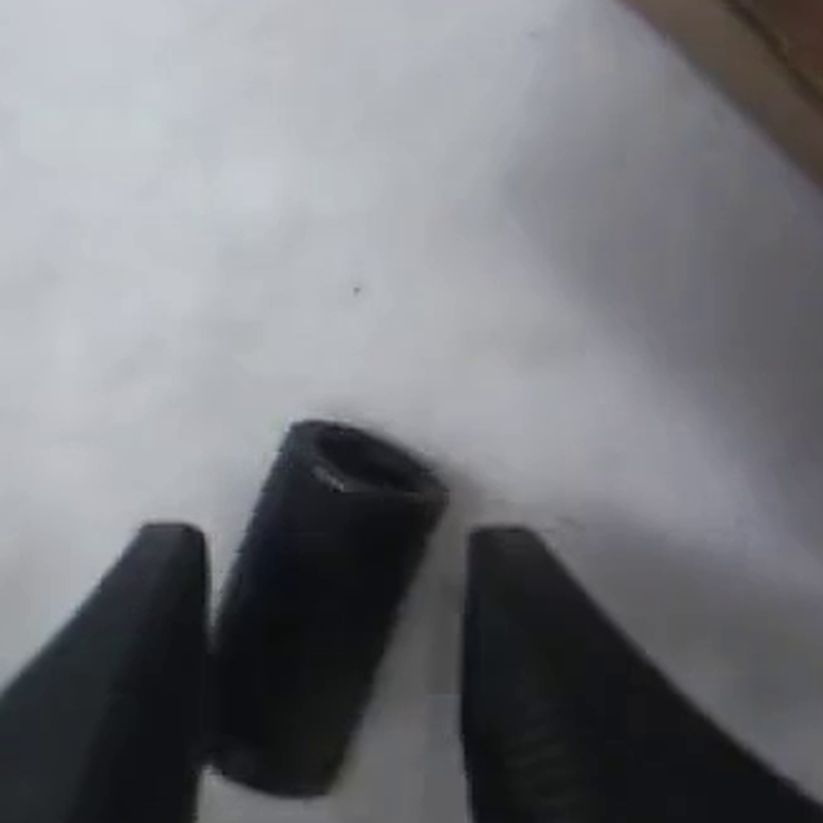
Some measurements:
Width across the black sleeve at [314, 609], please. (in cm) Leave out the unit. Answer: 1.7
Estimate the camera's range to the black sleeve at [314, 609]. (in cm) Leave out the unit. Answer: 11.8
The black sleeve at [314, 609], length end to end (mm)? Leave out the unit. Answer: 36
